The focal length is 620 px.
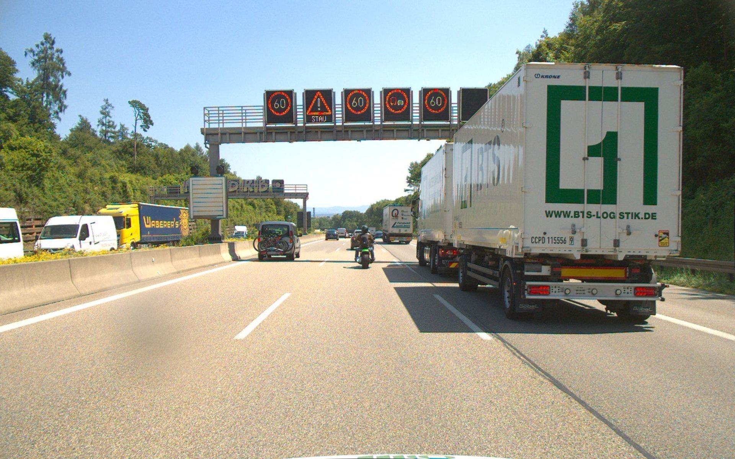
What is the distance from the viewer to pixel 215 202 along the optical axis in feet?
98.6

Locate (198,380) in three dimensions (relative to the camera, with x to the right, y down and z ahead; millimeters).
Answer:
(-1807, 1515, 6367)

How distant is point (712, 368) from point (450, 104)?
79.0 feet

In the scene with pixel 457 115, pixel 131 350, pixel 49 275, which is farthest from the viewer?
pixel 457 115

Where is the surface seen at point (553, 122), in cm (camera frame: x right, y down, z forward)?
(266, -146, 912)

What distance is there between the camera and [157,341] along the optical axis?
8495mm

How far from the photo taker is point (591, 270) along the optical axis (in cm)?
942

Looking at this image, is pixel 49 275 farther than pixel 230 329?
Yes

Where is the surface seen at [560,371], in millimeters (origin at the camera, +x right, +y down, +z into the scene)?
(2052, 1533, 6789)

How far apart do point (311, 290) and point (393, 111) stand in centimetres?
1649

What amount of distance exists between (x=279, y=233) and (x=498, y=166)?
18580mm

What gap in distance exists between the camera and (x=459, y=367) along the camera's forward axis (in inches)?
275

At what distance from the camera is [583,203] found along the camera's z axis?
9.14m

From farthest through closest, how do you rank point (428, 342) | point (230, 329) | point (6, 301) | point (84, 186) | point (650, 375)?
point (84, 186) > point (6, 301) > point (230, 329) > point (428, 342) > point (650, 375)

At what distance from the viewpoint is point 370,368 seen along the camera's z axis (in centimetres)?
692

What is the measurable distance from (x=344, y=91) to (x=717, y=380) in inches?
1004

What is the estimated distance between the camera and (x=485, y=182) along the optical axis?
1282 centimetres

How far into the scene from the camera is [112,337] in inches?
348

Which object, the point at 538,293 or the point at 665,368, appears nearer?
the point at 665,368

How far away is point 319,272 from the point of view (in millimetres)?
21992

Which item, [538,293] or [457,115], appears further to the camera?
[457,115]

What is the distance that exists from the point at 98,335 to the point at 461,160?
985 cm

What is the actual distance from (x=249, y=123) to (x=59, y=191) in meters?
39.7
